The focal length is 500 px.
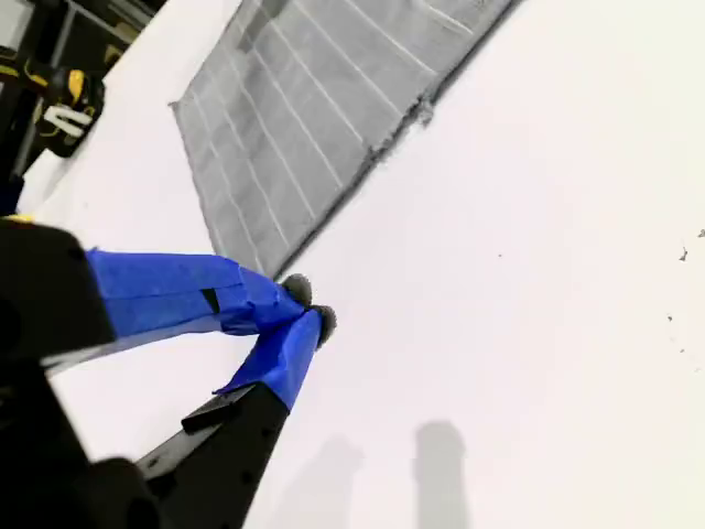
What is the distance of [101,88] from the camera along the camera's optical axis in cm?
61.9

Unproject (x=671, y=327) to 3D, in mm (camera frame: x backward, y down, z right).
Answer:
(-149, 19, 94)

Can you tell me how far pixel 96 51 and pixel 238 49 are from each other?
3.766 ft

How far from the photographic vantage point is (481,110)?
0.726 feet

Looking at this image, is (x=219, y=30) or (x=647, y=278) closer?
(x=647, y=278)

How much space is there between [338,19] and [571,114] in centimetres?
18.3

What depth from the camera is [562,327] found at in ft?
0.560

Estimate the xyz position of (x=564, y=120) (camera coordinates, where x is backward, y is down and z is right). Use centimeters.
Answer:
(-19.2, -5.5, 8.0)

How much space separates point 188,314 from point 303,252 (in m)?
0.187

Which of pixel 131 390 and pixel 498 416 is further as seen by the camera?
pixel 131 390

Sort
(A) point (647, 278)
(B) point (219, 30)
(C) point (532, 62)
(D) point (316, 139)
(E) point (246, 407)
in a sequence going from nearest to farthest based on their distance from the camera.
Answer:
(E) point (246, 407) → (A) point (647, 278) → (C) point (532, 62) → (D) point (316, 139) → (B) point (219, 30)

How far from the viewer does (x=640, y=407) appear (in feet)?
0.489

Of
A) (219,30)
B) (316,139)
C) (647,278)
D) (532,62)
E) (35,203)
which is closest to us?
(647,278)

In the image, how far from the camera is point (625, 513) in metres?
0.145

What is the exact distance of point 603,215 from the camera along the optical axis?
0.564 ft

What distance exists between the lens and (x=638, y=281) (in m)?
0.158

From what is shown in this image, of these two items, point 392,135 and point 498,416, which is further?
point 392,135

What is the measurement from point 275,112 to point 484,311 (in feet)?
0.704

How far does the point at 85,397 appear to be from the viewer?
15.91 inches

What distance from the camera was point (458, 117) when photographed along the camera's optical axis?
0.229 meters

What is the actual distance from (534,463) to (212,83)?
38.1cm

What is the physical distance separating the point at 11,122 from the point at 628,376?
1.391 metres

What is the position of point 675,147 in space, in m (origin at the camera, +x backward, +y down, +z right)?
(-0.161, -0.038, 0.103)
